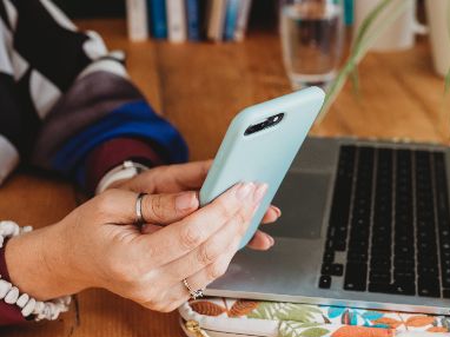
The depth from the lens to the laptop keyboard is 1.0 m.
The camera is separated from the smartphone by 0.8 m.
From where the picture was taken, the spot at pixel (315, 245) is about 1.0 m away.
